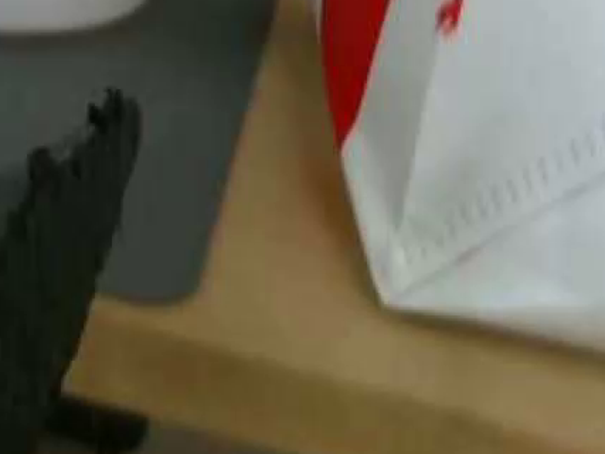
the spot at pixel (99, 53) vs the spot at pixel (557, 303), which is further away

the spot at pixel (99, 53)

Estimate the distance from the camera to the spot at pixel (367, 115).

about 0.215m

How far into the scene is the spot at pixel (601, 238), counting from the camera?

about 0.214m

Let me know the depth of the spot at pixel (177, 449).

about 1.278m

Is the spot at pixel (571, 20) out past 0.1m from the camera?

yes

How far back from the lens is the spot at pixel (442, 152)?

about 0.203m

Distance of the spot at pixel (177, 449) relative to the spot at pixel (557, 303)?

about 1.131m

Say how far the spot at pixel (367, 115) is from the spot at pixel (99, 53).

about 0.151m

